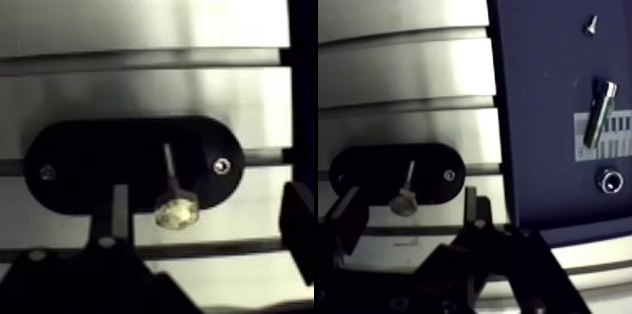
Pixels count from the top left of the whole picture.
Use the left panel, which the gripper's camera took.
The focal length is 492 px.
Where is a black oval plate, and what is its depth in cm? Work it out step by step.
Pixel: (75, 162)
Edge pixels: (23, 169), (245, 161)
Apparent size = sqrt((245 - 23)^2 + (169 - 161)^2) = 222 px
True size ≈ 10.4 cm
Distance = focal length * true size / apparent size = 492 * 10.4 / 222 = 23.0 cm
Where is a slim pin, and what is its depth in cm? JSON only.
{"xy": [169, 177], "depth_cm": 21.2}
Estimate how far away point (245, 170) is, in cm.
23.9
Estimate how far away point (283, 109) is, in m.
0.23
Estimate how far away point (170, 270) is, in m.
0.26
